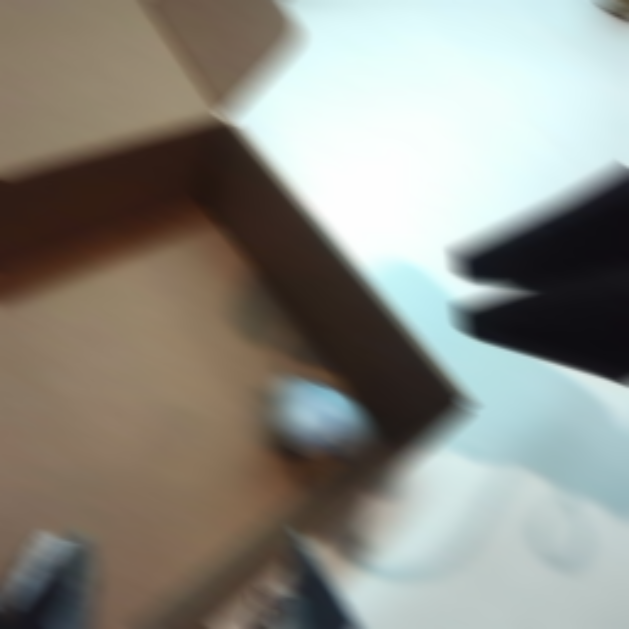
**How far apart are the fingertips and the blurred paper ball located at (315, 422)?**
18.1 centimetres

